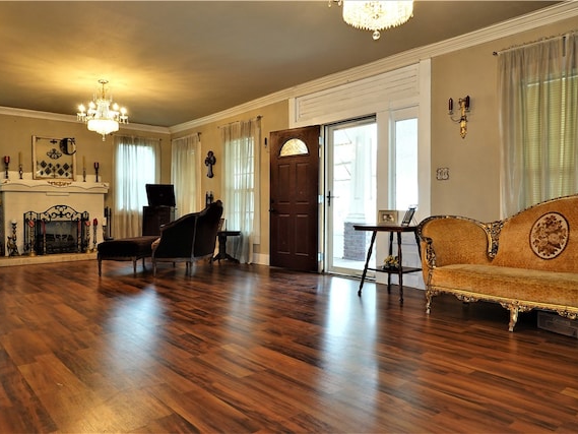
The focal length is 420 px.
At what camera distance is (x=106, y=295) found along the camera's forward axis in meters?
4.44

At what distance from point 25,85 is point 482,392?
22.8 feet

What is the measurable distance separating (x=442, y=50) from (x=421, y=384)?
3829 mm

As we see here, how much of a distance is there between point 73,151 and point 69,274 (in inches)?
136

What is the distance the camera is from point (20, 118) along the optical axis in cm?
773

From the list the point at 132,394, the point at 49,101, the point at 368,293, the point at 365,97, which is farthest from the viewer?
the point at 49,101

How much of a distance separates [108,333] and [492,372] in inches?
98.9

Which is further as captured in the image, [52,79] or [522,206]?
[52,79]

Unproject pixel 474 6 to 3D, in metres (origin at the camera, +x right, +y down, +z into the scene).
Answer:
(1.68, -1.90, 3.84)

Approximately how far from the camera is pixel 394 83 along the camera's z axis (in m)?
5.16

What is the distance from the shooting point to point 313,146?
20.2 ft

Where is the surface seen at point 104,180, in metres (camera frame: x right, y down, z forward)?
(-3.84, -0.76, 8.70)

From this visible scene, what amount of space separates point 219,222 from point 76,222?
3.32 metres

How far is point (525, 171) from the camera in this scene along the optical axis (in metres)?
4.00

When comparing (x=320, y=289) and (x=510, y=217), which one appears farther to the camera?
(x=320, y=289)

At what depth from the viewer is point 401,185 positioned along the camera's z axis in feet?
16.9

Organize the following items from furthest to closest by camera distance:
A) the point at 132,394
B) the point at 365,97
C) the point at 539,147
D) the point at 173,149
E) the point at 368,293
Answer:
the point at 173,149, the point at 365,97, the point at 368,293, the point at 539,147, the point at 132,394

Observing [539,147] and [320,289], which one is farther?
[320,289]

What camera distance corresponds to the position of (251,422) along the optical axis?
175cm

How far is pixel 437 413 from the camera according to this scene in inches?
72.7

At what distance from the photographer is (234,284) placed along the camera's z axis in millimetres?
5149

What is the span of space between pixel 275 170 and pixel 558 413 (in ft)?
17.3

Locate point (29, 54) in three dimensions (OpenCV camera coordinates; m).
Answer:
(-3.05, -1.91, 4.92)
